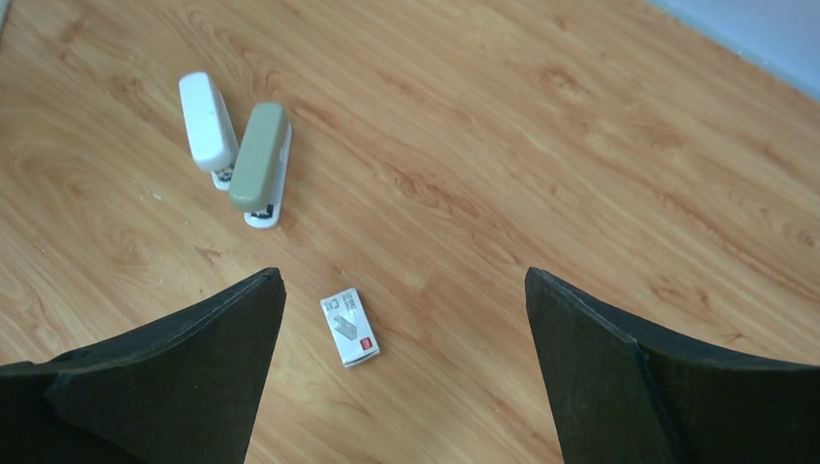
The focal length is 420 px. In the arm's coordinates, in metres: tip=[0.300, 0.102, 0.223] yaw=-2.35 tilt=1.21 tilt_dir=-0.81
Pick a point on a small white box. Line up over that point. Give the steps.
Small white box: pixel (342, 308)
Spot straight below the gripper: (382, 333)
Error right in the picture: about -0.032 m
Error up in the picture: about 0.017 m
Picture right, in the arm's axes = (cos(yaw), sin(yaw)) = (cos(-2.35), sin(-2.35)) = (-0.703, -0.711)
Picture up, in the arm's axes = (-sin(yaw), cos(yaw)) = (0.711, -0.703)
Move = error right * picture right + error up * picture up = -0.032 * (-0.703, -0.711) + 0.017 * (0.711, -0.703) = (0.035, 0.011) m
Goal = tip + move = (0.300, 0.102) + (0.035, 0.011) = (0.335, 0.113) m
Distance to move = sqrt(0.035^2 + 0.011^2) = 0.037 m
Already lined up (within 0.02 m)? 0.037 >= 0.02, so no
